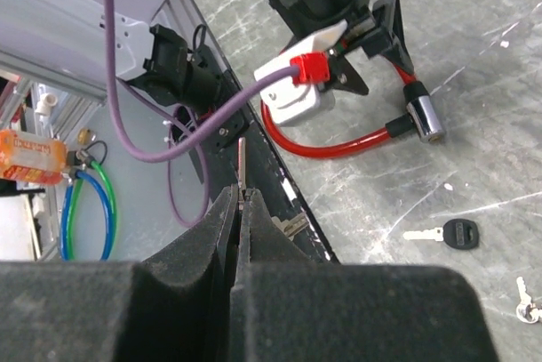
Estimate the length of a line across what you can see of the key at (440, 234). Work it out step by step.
Physical size ≈ 6.4 cm
Edge pixels: (403, 234), (478, 234)
Size in the image = 478 − 403 = 75 px
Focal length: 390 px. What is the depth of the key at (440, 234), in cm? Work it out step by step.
Depth = focal length × physical size / size in the image = 390 × 6.4 / 75 = 33.3 cm
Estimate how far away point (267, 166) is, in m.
0.50
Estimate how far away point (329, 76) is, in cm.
25.3
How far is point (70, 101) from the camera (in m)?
0.97
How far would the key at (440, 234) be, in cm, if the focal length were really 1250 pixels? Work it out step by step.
Depth = focal length × physical size / size in the image = 1250 × 6.4 / 75 = 106.7 cm
